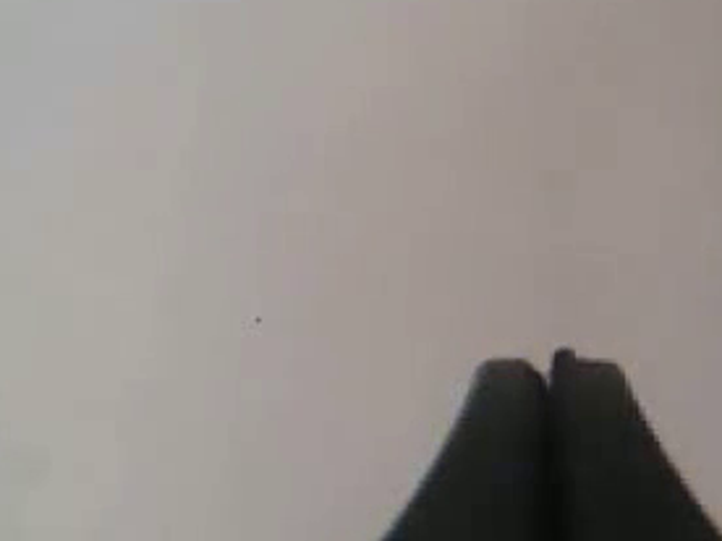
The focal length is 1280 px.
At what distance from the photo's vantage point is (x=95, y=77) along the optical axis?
31.5 centimetres

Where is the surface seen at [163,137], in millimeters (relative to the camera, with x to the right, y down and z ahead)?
(-46, -32, 310)

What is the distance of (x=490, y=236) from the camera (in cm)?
29.7

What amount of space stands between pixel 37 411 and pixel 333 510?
0.227 ft

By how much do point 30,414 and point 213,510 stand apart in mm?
46

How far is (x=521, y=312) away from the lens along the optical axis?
29.4 centimetres

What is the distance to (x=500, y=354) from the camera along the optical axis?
29.3 centimetres

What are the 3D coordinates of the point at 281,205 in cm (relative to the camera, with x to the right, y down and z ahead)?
(-1.8, -1.5, 30.5)

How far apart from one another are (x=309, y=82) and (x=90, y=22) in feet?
0.181

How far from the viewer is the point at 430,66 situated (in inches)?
12.04

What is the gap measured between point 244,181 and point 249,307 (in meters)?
0.029

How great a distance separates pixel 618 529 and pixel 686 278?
0.697 feet

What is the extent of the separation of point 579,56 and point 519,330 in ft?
0.221

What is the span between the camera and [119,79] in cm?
31.4

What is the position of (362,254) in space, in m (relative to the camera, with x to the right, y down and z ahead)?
(0.000, -0.004, 0.300)

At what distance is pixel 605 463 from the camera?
0.095 meters

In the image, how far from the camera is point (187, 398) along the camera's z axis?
0.983 ft

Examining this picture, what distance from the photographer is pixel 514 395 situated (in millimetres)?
107
